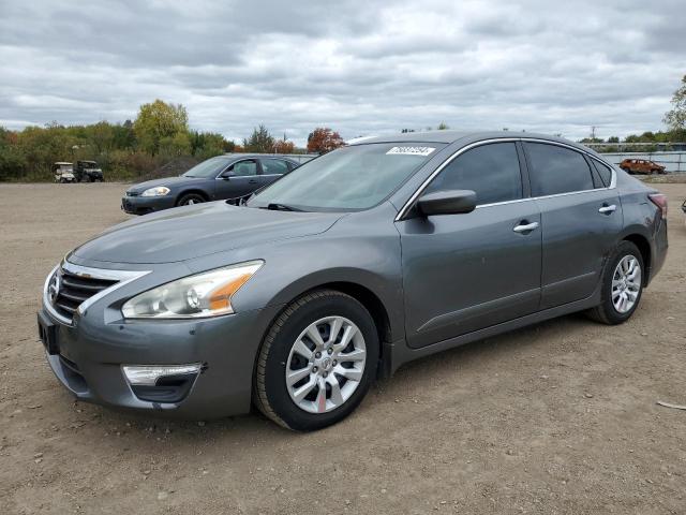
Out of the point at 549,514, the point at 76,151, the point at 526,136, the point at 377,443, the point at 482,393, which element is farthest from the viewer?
the point at 76,151

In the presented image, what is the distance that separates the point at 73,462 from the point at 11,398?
1038 mm

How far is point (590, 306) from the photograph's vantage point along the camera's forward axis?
4754mm

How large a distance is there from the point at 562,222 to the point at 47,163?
4886 cm

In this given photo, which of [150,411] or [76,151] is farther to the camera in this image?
[76,151]

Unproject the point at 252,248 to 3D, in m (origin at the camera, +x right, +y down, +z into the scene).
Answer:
(-0.45, -0.05, 3.02)

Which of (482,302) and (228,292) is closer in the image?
(228,292)

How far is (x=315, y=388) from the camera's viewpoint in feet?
10.4

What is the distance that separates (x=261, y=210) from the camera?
3.87m

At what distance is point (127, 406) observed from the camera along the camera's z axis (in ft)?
9.32

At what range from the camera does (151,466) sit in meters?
2.92

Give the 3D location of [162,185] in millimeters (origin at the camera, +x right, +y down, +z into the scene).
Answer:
(-3712, -1487, 12367)

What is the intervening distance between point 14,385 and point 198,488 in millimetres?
1885

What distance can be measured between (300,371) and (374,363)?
1.62ft

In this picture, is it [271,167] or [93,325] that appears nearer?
[93,325]

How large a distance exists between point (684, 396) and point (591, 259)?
4.20ft

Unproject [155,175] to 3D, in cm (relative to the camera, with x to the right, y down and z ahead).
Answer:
(-1220, -535, 3925)

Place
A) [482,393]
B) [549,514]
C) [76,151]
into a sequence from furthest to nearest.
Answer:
[76,151]
[482,393]
[549,514]

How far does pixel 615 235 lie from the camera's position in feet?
15.6

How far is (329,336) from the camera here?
3.18 m

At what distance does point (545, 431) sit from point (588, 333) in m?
1.94

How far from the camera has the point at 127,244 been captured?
326cm

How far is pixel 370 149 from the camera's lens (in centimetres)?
436
